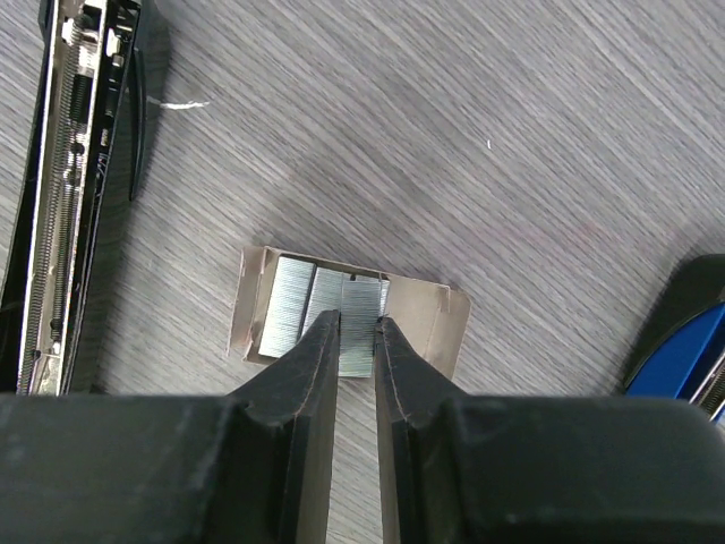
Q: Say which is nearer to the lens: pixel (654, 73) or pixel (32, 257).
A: Pixel (32, 257)
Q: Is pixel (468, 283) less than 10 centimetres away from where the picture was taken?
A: No
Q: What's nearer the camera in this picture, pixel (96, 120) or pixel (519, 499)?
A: Pixel (519, 499)
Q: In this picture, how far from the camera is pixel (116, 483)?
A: About 3.0 centimetres
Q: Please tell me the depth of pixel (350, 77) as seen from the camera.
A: About 15.3 centimetres
